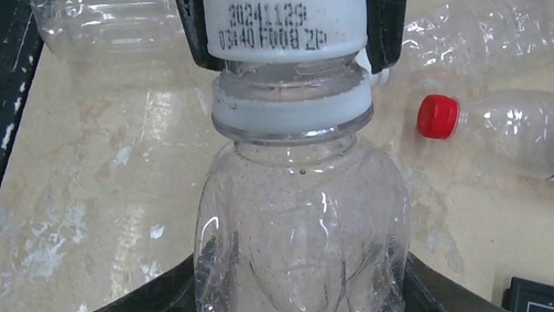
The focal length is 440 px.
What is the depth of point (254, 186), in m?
0.088
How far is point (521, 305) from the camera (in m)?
0.314
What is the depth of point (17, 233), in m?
0.286
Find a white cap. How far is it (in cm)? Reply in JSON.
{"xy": [270, 14], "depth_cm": 7.1}
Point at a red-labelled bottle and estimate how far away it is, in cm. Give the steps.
Position in the image: (544, 133)
Opposite edges: (531, 177), (544, 92)
Apparent span = √((544 - 531)² + (177 - 92)²) = 86 px
Actual span ≈ 6.3 cm
Depth = focal length × actual span / apparent span = 440 × 6.3 / 86 = 32.2 cm
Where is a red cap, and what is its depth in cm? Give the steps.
Position in the image: (438, 111)
Opposite edges: (433, 138), (442, 95)
Apparent span = √((442 - 433)² + (138 - 95)²) = 44 px
Actual span ≈ 3.1 cm
Depth = focal length × actual span / apparent span = 440 × 3.1 / 44 = 31.0 cm
